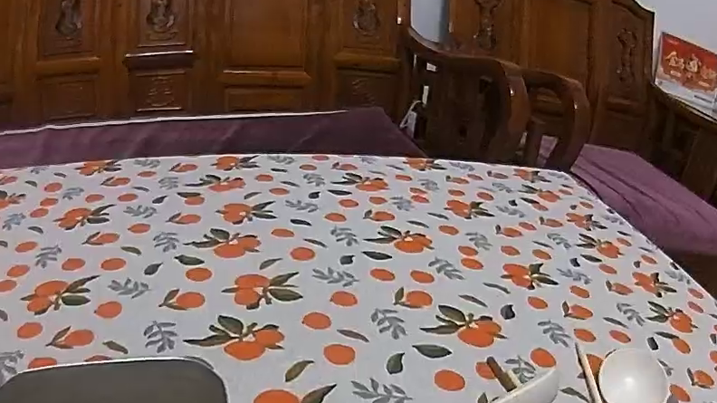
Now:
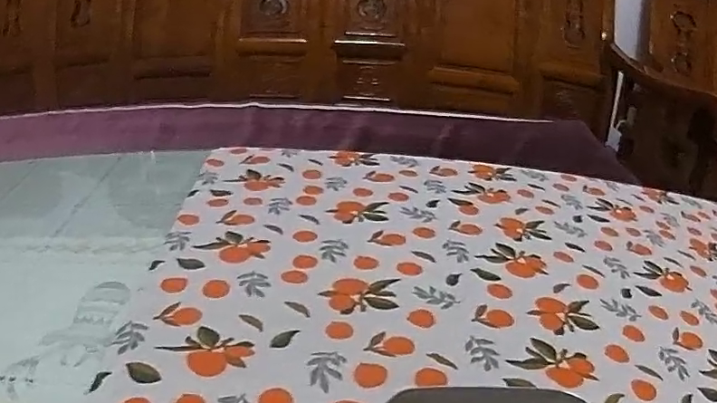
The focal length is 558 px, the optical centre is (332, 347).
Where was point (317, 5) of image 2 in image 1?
[109, 22]
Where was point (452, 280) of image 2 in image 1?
[151, 269]
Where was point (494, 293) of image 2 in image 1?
[192, 277]
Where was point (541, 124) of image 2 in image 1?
[335, 114]
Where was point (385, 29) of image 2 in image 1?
[174, 38]
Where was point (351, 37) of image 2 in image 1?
[142, 50]
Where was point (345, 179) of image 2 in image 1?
[82, 188]
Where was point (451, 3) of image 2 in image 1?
[241, 4]
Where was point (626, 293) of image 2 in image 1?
[346, 260]
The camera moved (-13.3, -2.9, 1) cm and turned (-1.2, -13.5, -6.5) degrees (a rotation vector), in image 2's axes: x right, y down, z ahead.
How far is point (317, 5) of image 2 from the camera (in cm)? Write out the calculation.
In image 1: (109, 22)
Lens distortion: too large to triangulate
Depth by eye ≈ 110.0 cm
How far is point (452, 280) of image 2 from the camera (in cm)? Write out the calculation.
In image 1: (151, 269)
Lens distortion: too large to triangulate
Depth by eye ≈ 45.0 cm
